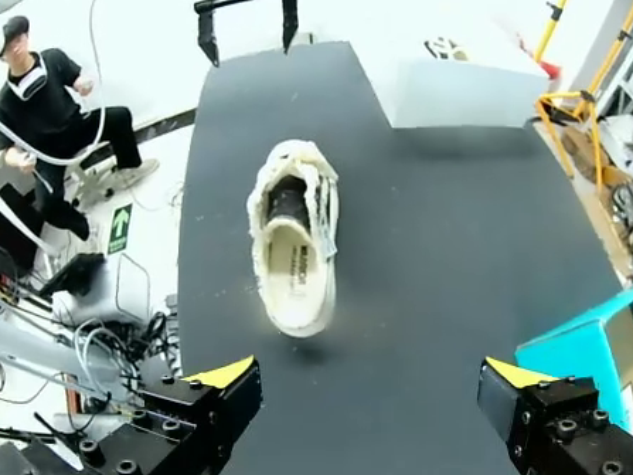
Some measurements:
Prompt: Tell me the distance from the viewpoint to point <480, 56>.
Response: 51.0cm

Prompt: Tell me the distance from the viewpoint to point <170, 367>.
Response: 91.0cm

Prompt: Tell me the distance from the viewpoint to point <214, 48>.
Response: 30.1cm

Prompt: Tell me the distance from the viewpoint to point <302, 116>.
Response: 51.0cm

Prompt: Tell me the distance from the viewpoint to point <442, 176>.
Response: 42.4cm

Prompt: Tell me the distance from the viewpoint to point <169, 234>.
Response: 132.9cm

